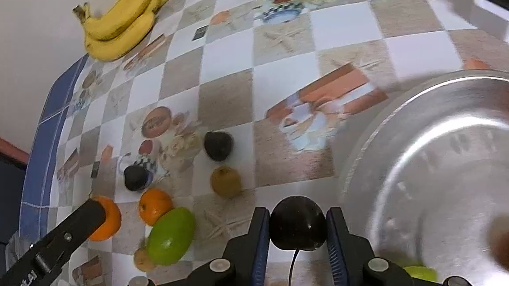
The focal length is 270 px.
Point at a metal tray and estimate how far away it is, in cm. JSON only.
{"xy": [473, 159], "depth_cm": 16.9}
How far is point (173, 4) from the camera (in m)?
0.386
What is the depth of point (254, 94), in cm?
25.0
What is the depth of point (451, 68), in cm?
19.9
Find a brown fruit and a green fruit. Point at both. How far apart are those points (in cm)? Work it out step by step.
Brown fruit: pixel (224, 181), depth ~ 20.4 cm
Green fruit: pixel (169, 241), depth ~ 19.3 cm
Gap in the image plane ~ 7.0 cm
Depth gap = 20.4 - 19.3 = 1.1 cm
Total distance = sqrt(gap in the image plane**2 + depth gap**2) = sqrt(7.0**2 + 1.1**2) = 7.1 cm
